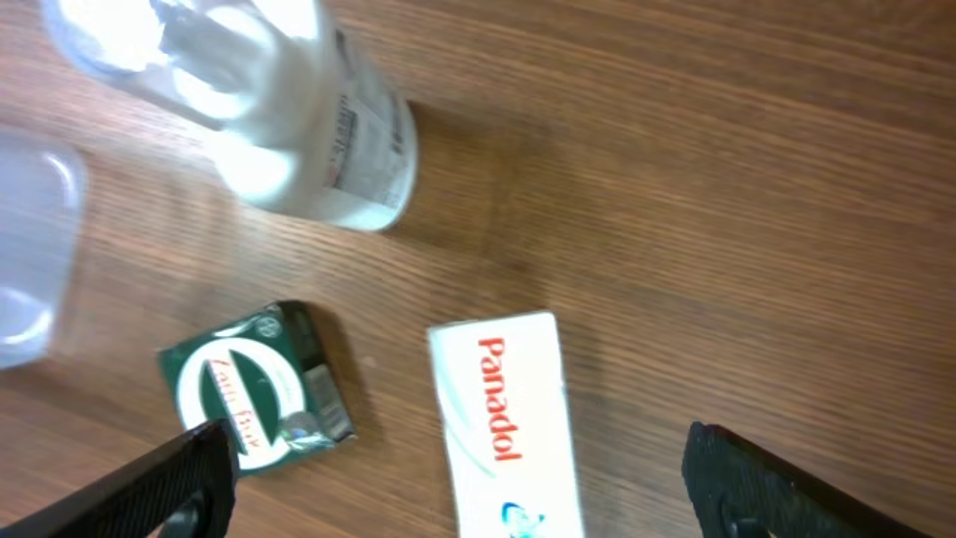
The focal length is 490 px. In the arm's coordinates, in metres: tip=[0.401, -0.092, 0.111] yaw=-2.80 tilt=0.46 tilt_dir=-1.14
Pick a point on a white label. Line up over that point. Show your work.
White label: pixel (496, 357)
Where the gripper would land: (485, 364)
Error right in the picture ≈ 0.004 m
Error up in the picture ≈ 0.003 m
Picture right, in the arm's axes = (cos(yaw), sin(yaw)) = (cos(-2.80), sin(-2.80)) = (-0.942, -0.335)
Picture up, in the arm's axes = (-sin(yaw), cos(yaw)) = (0.335, -0.942)
Move = error right * picture right + error up * picture up = 0.004 * (-0.942, -0.335) + 0.003 * (0.335, -0.942) = (-0.003, -0.004) m
Goal = tip + move = (0.401, -0.092) + (-0.003, -0.004) = (0.398, -0.096) m
Distance to move = sqrt((-0.003)^2 + (-0.004)^2) = 0.005 m
Already lined up (within 0.02 m)? 0.005 < 0.02, so yes
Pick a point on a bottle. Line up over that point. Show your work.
Bottle: pixel (247, 65)
Where the gripper would land: (485, 364)
Error right in the picture ≈ -0.050 m
Error up in the picture ≈ 0.079 m
Picture right, in the arm's axes = (cos(yaw), sin(yaw)) = (cos(-2.80), sin(-2.80)) = (-0.942, -0.335)
Picture up, in the arm's axes = (-sin(yaw), cos(yaw)) = (0.335, -0.942)
Move = error right * picture right + error up * picture up = -0.050 * (-0.942, -0.335) + 0.079 * (0.335, -0.942) = (0.074, -0.058) m
Goal = tip + move = (0.401, -0.092) + (0.074, -0.058) = (0.475, -0.150) m
Distance to move = sqrt(0.074^2 + (-0.058)^2) = 0.094 m
Already lined up (within 0.02 m)? 0.094 >= 0.02, so no
